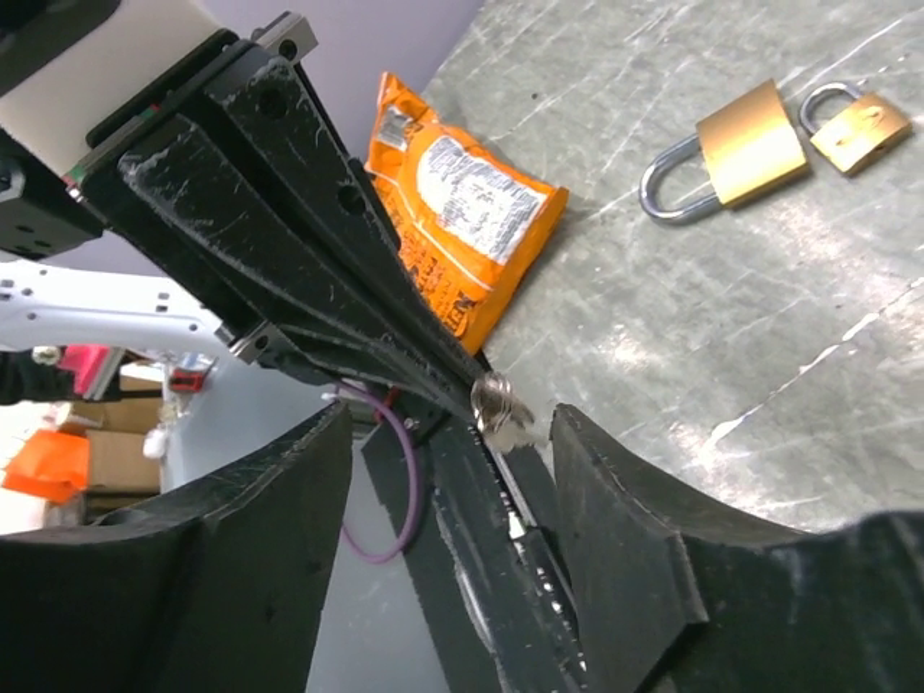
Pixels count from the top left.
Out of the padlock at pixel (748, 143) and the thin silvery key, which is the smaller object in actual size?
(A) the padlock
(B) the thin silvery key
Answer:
B
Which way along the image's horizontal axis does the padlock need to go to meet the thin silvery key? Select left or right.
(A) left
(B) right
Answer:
A
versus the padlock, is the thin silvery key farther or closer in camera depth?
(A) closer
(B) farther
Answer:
A
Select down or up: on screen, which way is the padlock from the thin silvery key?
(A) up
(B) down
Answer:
A
